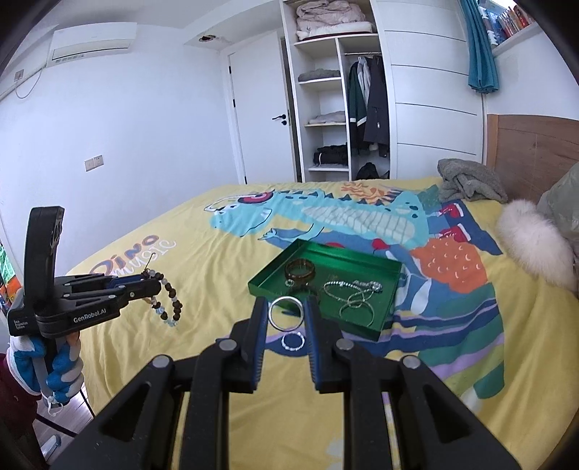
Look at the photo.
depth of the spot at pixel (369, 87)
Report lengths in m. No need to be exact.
1.25
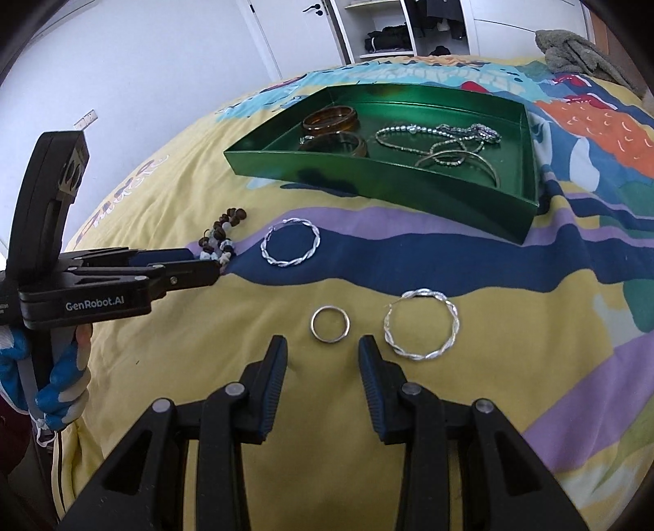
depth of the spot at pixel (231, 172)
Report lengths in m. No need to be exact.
0.28
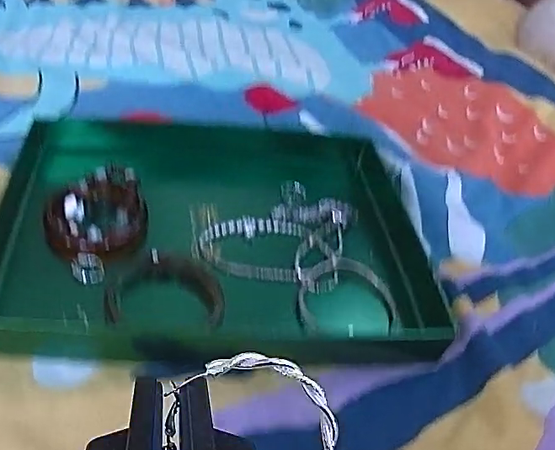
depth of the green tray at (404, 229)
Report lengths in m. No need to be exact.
0.40
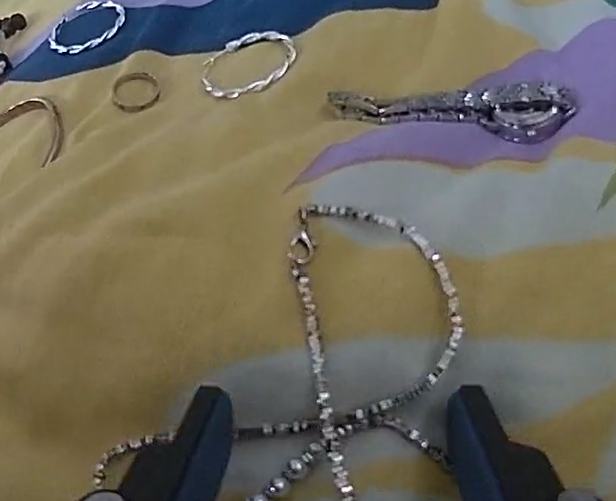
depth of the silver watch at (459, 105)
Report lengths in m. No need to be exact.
0.16
